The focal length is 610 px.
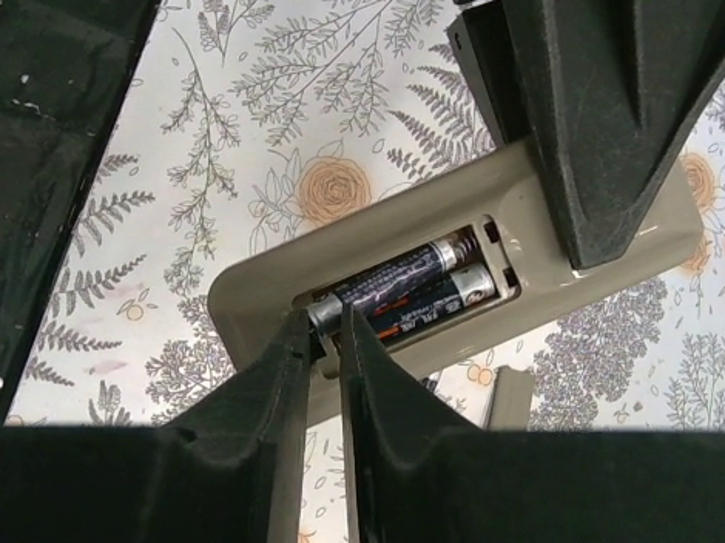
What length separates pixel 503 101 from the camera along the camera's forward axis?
0.174 meters

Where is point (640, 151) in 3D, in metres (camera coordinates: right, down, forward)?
(0.067, -0.029, 0.148)

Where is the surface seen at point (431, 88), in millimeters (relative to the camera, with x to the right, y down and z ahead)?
(38, -101, 333)

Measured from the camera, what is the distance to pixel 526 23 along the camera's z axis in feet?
0.442

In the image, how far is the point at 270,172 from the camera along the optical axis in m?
0.306

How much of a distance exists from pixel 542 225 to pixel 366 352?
0.223 ft

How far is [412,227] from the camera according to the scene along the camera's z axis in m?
0.155

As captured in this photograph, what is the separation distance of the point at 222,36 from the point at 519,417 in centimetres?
26.2

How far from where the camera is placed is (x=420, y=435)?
0.254ft

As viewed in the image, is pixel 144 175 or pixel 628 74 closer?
pixel 628 74

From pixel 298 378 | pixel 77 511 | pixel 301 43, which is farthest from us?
pixel 301 43

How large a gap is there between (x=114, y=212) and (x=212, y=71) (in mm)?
84

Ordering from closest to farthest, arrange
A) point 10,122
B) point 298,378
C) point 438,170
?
point 298,378 → point 10,122 → point 438,170

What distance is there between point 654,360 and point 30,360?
35.5 centimetres

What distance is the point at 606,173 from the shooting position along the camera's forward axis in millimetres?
148

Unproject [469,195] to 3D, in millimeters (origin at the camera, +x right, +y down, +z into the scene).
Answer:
(27, -20, 156)

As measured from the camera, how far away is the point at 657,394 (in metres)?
0.389

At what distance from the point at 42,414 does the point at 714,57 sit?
290 millimetres

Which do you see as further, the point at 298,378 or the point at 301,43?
the point at 301,43

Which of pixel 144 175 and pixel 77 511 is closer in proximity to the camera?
pixel 77 511

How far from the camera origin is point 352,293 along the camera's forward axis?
0.508 feet

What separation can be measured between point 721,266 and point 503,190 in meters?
0.318

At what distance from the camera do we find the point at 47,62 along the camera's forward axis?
0.271 meters
